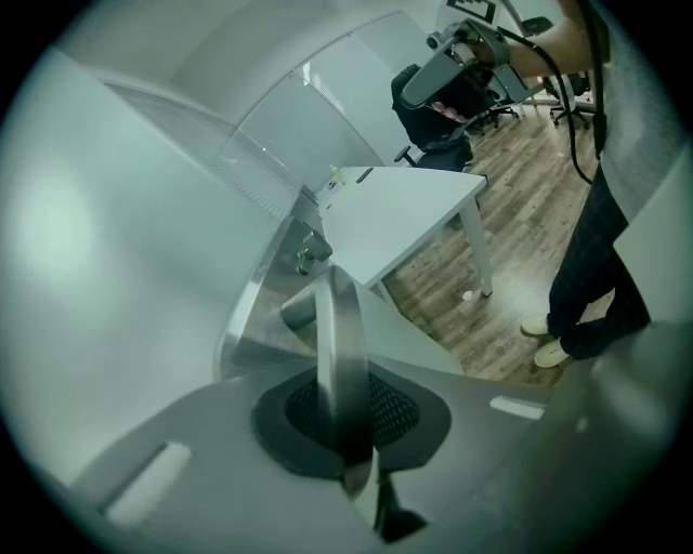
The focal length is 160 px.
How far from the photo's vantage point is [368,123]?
1.82 metres

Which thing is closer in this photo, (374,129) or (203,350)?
(203,350)

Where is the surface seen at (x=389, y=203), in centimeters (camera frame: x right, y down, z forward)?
(17.2, -27.9, 62.2)

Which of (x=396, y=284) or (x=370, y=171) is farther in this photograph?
(x=396, y=284)

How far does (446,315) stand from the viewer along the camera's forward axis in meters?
0.86

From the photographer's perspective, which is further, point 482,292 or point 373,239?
point 482,292

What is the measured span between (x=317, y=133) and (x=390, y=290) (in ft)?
7.34

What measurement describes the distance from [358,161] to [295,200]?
160.1 centimetres

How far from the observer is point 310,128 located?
173.9 cm

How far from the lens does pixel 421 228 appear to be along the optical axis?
424mm

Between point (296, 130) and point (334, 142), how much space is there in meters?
0.55

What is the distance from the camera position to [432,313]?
36.79 inches

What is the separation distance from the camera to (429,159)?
110.7 centimetres

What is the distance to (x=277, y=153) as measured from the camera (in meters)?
1.83

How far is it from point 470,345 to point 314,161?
2.60m

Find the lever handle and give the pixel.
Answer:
(330,315)

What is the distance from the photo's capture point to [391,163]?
2185 millimetres

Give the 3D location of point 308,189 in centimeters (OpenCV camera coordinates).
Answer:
(-47.1, -100.0, 181.4)
